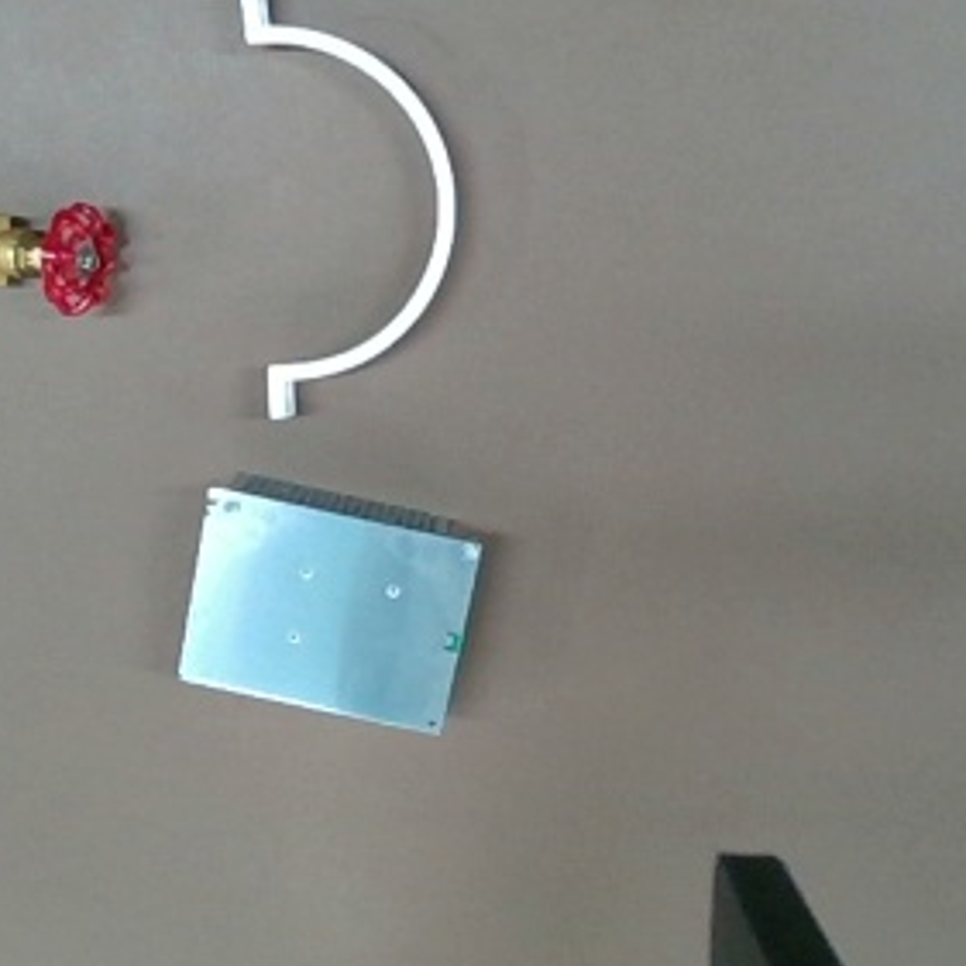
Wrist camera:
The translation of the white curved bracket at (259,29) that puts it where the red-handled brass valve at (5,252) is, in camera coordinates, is 122 millimeters to the left, 97 millimeters down and 26 millimeters forward.
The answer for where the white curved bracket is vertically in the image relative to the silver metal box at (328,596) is up.
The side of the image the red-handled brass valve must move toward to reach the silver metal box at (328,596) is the right.
